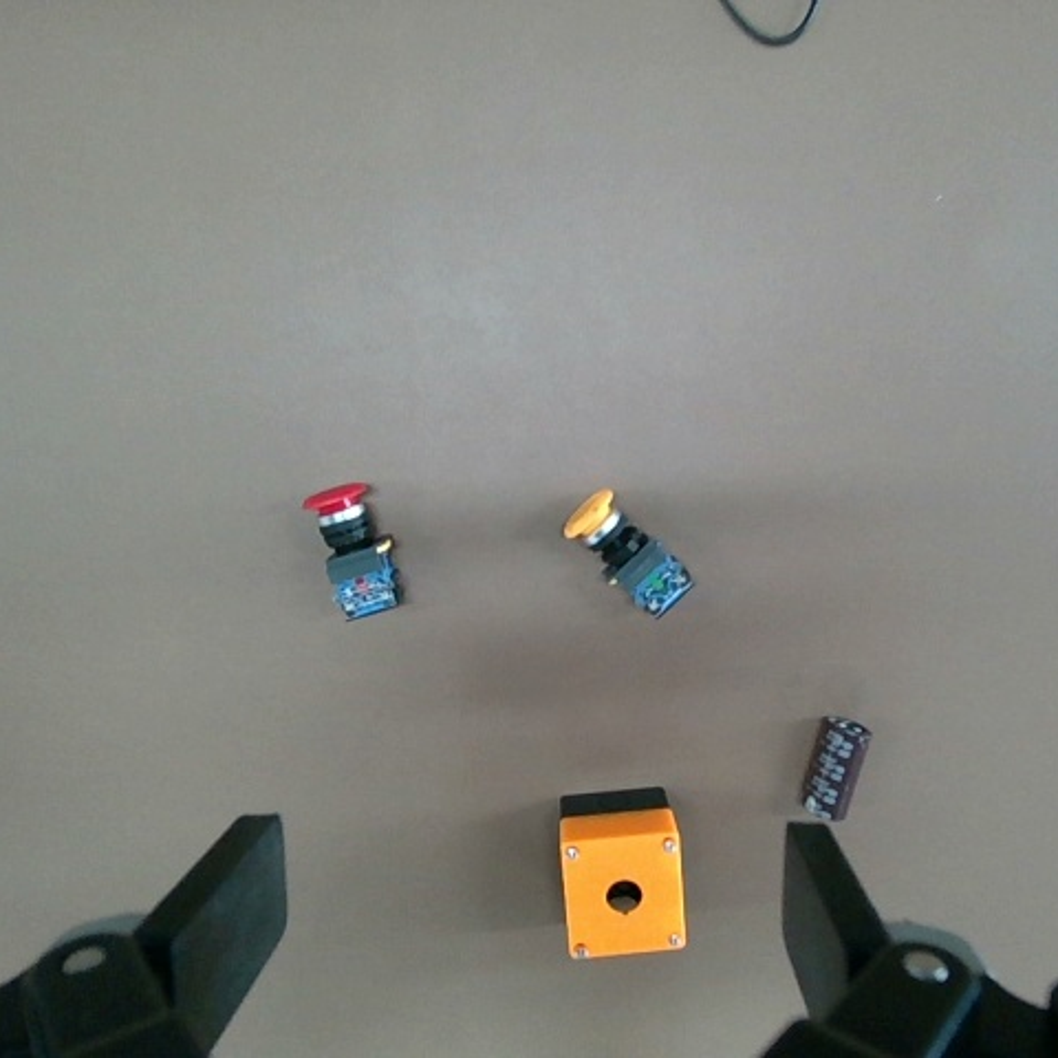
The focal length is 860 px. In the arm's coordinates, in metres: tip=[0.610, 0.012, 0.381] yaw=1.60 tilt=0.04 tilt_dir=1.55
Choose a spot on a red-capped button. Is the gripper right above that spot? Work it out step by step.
Red-capped button: at (340, 497)
Spot straight below the gripper: (550, 556)
Error right in the image ≈ -0.123 m
Error up in the image ≈ 0.041 m
Image right, in the arm's axes = (cos(yaw), sin(yaw)) = (cos(1.60), sin(1.60)) = (-0.029, 1.000)
Image up, in the arm's axes = (-sin(yaw), cos(yaw)) = (-1.000, -0.029)
Move = error right · image right + error up · image up = -0.123 · (-0.029, 1.000) + 0.041 · (-1.000, -0.029) = (-0.037, -0.124) m
New position = tip + move = (0.610, 0.012) + (-0.037, -0.124) = (0.573, -0.112) m
Length of the move = √((-0.037)² + (-0.124)²) = 0.129 m
Lined up (within 0.02 m)? 0.129 ≥ 0.02, so no
